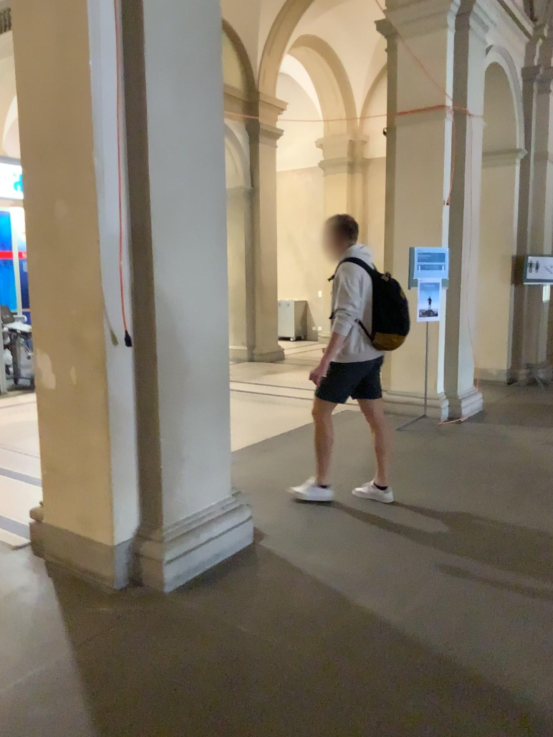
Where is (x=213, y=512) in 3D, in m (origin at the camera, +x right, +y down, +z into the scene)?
(-0.35, 0.80, 3.36)

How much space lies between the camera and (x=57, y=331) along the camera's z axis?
9.92ft

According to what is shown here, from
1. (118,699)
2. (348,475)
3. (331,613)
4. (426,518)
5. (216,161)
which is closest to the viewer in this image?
(118,699)

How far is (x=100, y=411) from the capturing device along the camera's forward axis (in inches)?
116

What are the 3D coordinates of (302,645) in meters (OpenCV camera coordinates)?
(0.10, 1.16, 2.54)

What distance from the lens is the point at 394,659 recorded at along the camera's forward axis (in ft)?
7.97

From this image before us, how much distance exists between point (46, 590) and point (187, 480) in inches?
34.0

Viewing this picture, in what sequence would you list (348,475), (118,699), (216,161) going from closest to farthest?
(118,699), (216,161), (348,475)

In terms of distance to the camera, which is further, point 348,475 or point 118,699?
point 348,475

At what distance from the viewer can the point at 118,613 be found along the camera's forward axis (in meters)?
2.79

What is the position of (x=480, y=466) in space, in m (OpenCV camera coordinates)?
(1.58, 0.78, 4.76)

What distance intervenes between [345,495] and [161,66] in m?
2.85

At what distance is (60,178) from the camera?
2.89 m

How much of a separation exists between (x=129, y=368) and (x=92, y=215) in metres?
0.74

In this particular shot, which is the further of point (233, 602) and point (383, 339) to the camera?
point (383, 339)

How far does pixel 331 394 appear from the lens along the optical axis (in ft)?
12.9

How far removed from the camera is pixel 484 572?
3127 mm

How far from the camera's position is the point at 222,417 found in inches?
134

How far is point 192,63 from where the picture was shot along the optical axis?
3.01 m

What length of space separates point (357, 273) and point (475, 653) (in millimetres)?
2260

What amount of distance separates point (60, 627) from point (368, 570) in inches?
59.6

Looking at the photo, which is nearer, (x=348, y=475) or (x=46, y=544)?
(x=46, y=544)

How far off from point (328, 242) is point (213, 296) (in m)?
1.07
